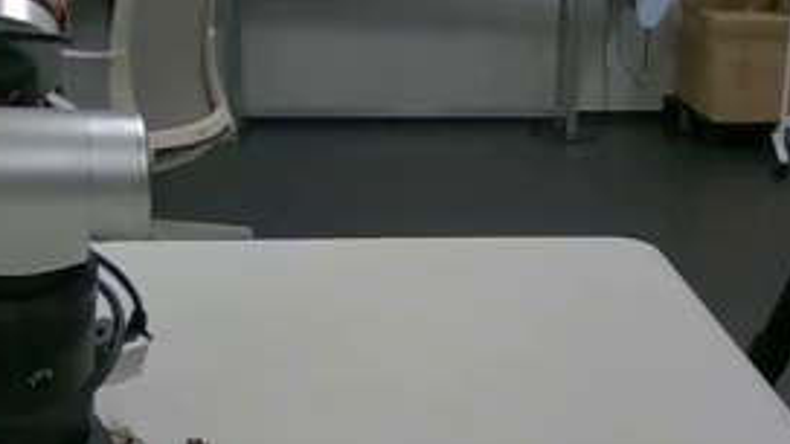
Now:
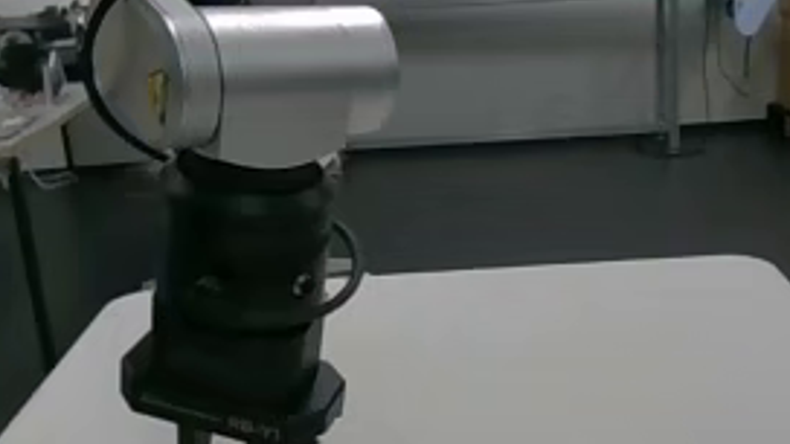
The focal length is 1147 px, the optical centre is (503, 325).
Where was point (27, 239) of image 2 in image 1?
out of view
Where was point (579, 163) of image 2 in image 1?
[477, 144]
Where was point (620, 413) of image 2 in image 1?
[500, 384]
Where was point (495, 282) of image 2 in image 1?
[385, 253]
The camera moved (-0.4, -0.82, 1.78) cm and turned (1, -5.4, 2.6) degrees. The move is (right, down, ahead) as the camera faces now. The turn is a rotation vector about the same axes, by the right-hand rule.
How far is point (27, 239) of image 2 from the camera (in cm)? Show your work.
In image 1: out of view, so can't triangulate
Depth ≈ 243.2 cm
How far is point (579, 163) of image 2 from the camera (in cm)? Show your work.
In image 1: (477, 144)
Lens distortion: small
Corrected for the turn = (477, 144) rotated by (-1, 5.4, -2.6) degrees = (577, 163)
Disparity in x = 577 - 579 = -2 px, too small to triangulate
Depth ≈ 477.1 cm
